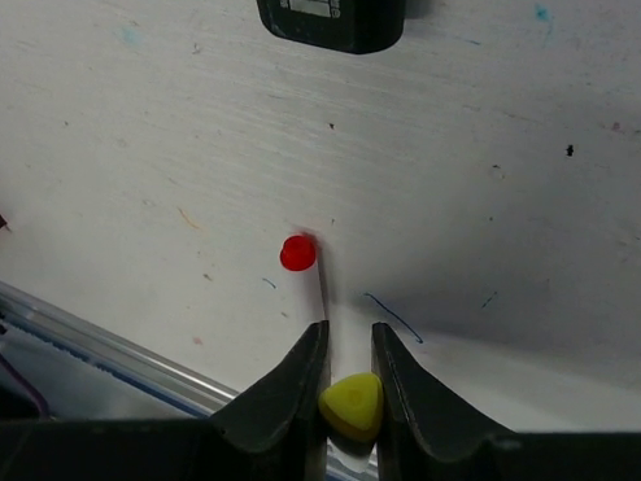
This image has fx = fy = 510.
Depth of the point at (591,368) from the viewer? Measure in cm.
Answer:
12.3 cm.
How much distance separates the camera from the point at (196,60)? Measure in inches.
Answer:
4.3 in.
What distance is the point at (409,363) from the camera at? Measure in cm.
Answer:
11.2 cm.
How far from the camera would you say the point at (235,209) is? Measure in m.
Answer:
0.146 m.
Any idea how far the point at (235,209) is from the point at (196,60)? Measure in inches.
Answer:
1.8 in.
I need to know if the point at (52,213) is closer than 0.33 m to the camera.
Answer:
Yes.
